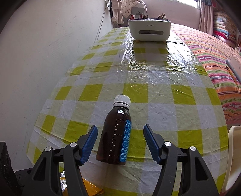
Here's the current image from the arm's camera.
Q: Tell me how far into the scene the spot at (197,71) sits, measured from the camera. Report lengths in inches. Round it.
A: 8in
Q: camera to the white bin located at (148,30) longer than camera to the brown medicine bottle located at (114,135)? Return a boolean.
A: True
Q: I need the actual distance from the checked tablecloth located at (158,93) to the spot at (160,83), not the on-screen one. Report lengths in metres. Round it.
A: 0.03m
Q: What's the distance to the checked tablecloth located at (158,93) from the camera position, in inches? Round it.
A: 8in
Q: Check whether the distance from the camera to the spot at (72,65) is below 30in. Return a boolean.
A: True
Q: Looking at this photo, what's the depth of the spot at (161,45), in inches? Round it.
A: 13in
